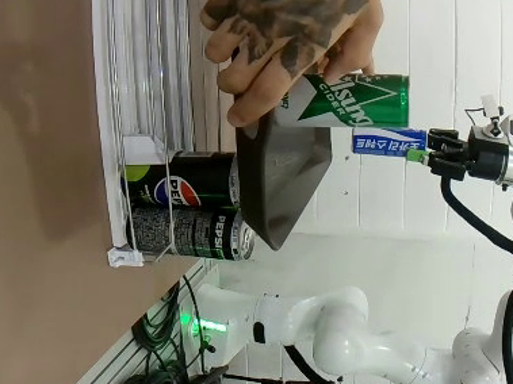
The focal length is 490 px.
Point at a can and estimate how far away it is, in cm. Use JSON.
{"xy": [199, 180], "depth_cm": 47.5}
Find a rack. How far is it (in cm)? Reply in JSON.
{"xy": [161, 103], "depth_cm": 57.7}
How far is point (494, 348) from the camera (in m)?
0.924
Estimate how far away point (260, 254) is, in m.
2.120
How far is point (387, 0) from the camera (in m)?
1.698
